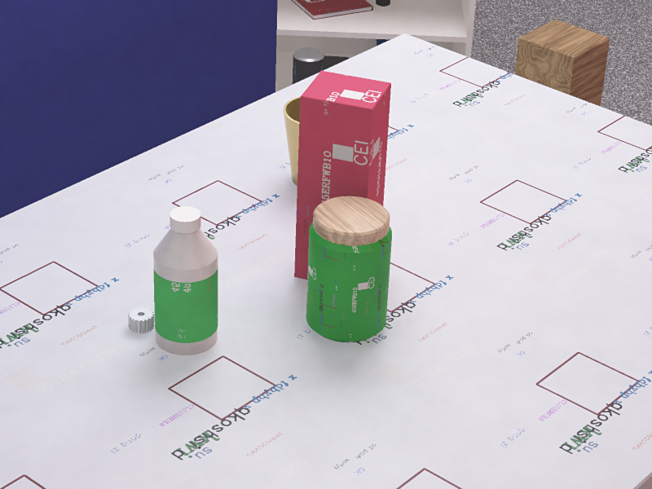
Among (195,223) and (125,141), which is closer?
(195,223)

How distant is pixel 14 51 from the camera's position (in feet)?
6.84

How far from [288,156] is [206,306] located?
1.400 ft

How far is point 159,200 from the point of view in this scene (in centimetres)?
186.2

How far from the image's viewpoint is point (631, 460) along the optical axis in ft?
4.86

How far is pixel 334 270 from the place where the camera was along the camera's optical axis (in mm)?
1581

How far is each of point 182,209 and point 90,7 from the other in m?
0.69

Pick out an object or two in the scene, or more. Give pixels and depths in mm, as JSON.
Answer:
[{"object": "bottle", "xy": [186, 286], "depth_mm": 1556}, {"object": "jar", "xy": [349, 269], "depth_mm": 1576}]

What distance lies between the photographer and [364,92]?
1.63 m

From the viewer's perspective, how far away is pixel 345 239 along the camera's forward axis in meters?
1.56

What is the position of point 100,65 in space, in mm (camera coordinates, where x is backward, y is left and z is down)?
(-2216, 311, -247)

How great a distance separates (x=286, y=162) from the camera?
6.403ft

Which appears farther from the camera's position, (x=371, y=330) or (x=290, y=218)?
(x=290, y=218)

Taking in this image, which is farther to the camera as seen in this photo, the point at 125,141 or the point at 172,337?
the point at 125,141

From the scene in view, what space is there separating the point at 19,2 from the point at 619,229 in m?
0.82

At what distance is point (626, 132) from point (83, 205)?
703mm

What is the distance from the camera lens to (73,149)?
223.7 centimetres

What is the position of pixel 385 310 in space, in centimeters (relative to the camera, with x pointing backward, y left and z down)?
(-163.6, -6.1, 6.8)
